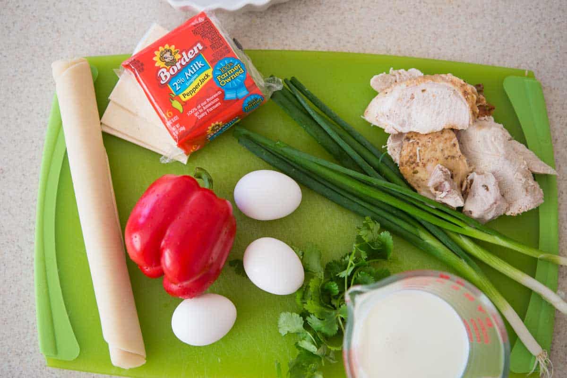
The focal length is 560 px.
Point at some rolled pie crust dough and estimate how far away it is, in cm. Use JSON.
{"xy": [99, 212], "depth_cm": 48.0}
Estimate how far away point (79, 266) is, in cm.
49.8
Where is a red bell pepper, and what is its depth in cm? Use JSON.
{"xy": [181, 233], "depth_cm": 43.9}
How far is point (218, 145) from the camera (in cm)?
50.6
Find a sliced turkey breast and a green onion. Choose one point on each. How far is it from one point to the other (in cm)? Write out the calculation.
Sliced turkey breast: pixel (424, 105), depth ≈ 47.4 cm
Green onion: pixel (407, 234), depth ≈ 47.5 cm
Difference across the image ≈ 11.1 cm
Depth difference = 47.5 − 47.4 = 0.1 cm
Total distance = √(difference across the image² + depth difference²) = √(11.1² + 0.1²) = 11.1 cm
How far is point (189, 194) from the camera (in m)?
0.450
